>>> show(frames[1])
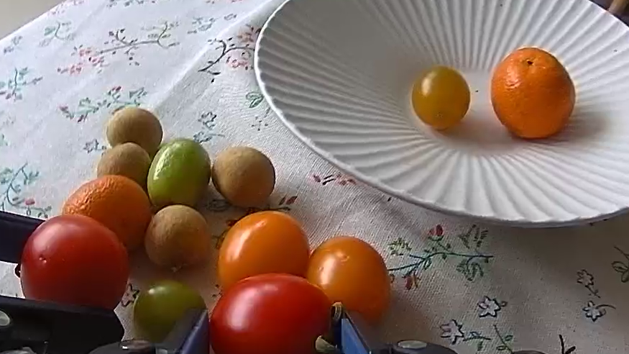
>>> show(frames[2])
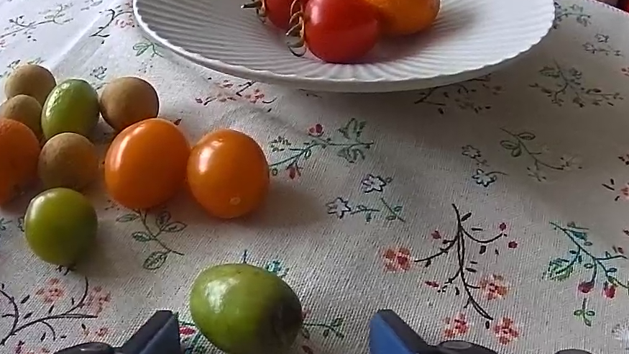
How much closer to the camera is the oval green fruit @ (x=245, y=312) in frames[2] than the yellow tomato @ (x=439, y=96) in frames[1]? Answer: 9.2cm.
